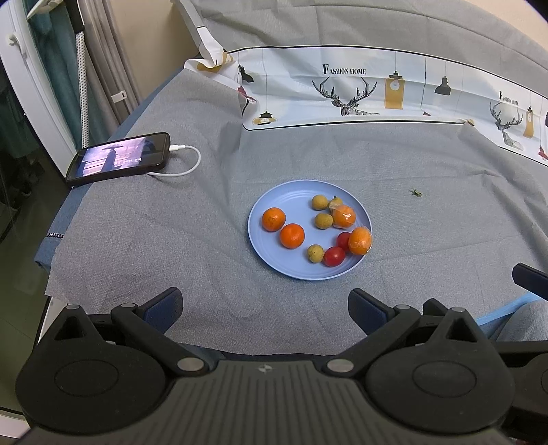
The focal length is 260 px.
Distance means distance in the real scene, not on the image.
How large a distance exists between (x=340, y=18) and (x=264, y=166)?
468mm

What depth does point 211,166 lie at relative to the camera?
0.410m

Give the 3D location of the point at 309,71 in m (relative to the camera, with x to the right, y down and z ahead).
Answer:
(0.113, -0.427, 0.590)

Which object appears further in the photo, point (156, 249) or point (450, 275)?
point (450, 275)

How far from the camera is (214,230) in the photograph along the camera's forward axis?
357 millimetres

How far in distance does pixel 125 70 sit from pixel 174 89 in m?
0.655

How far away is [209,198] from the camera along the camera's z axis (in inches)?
14.59

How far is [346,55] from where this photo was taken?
546 millimetres

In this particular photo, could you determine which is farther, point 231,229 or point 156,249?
point 231,229

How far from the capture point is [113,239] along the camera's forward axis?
0.821 ft

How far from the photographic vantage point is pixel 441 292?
1.071 ft

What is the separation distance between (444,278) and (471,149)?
44.2 cm

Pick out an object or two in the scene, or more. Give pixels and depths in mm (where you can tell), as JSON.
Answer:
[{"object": "light blue plate", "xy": [271, 253], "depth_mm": 389}, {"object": "printed cloth band", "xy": [349, 92]}, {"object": "phone", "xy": [118, 159], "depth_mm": 301}, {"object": "small green stem", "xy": [415, 193], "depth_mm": 450}]

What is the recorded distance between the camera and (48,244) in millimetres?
230

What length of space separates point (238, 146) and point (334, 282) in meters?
0.365

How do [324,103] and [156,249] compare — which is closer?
[156,249]

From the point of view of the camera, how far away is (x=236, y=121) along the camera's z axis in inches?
19.73

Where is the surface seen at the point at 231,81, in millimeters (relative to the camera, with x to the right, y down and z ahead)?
(-88, -357, 539)
